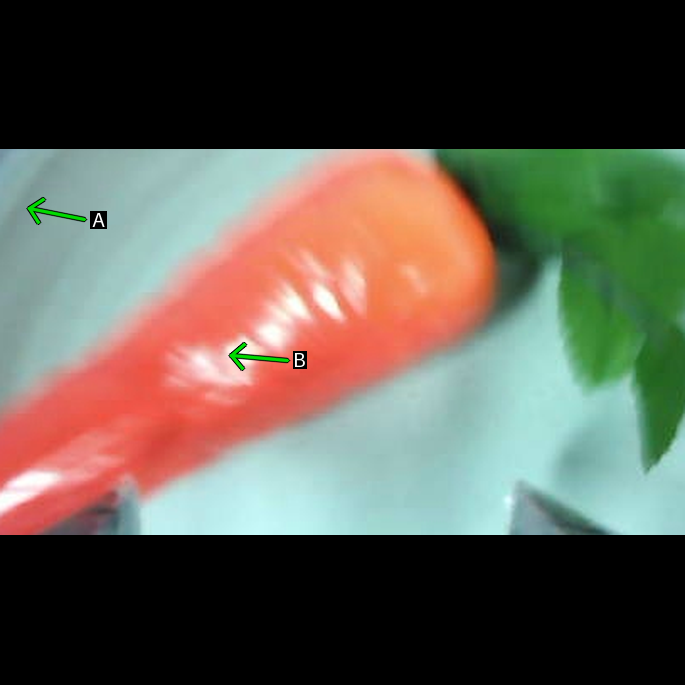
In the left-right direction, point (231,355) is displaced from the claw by 0.7 inches left.
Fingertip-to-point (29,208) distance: 4.5 inches.
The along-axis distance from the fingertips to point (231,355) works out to 0.6 inches.
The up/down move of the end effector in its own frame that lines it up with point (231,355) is 0.9 inches up.
